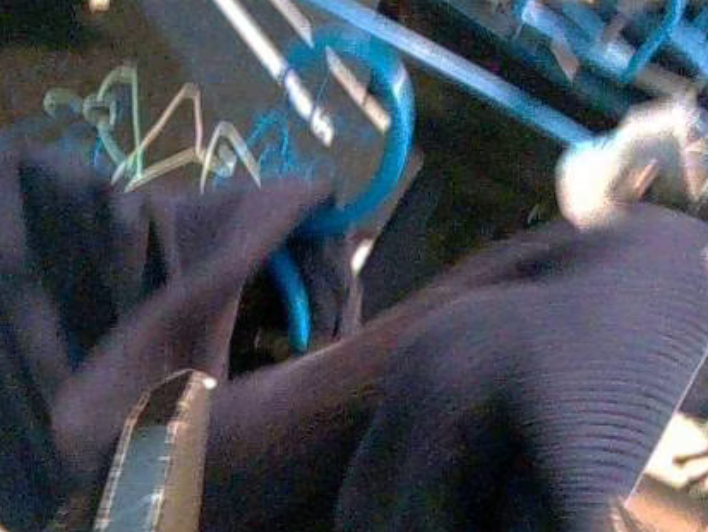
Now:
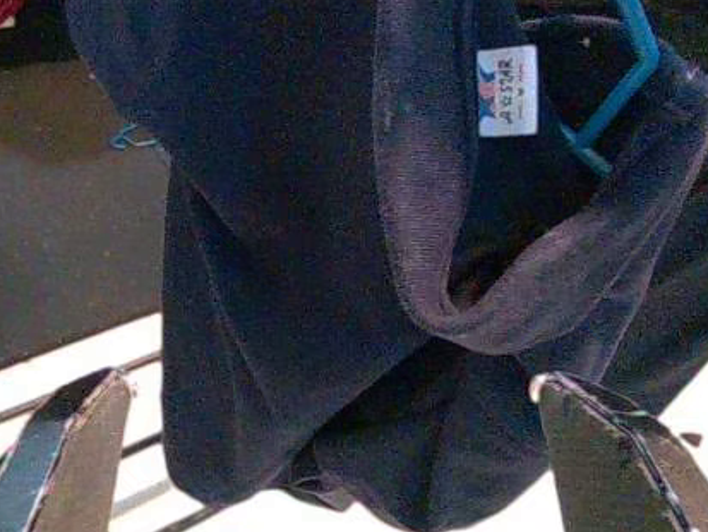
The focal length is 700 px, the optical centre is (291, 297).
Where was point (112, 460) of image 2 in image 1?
on the gripper
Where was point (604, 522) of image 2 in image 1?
on the gripper
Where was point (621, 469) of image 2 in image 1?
on the gripper
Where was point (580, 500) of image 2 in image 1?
on the gripper
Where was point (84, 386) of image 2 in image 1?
on the gripper
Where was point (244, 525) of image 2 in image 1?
out of view
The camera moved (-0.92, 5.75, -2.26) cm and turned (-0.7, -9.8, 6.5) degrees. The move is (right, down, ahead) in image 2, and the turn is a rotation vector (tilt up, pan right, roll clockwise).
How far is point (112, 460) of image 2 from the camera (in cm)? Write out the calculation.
Same point in image 1: it moves with the camera, so can't triangulate
Depth by eye ≈ 9.9 cm
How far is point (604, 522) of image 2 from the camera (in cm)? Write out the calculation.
Same point in image 1: it moves with the camera, so can't triangulate
Depth by eye ≈ 8.9 cm
